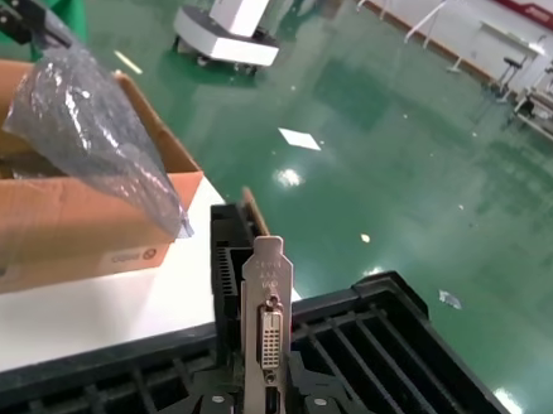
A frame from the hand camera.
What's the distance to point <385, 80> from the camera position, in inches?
Roughly 196.0 in
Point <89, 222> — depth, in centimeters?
Roughly 52.9 cm
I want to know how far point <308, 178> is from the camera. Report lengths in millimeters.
Roughly 2713 mm
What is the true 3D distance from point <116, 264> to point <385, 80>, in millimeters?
Roughly 4747 mm
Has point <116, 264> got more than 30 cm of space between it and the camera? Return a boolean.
True
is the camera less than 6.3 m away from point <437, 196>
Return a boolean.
True
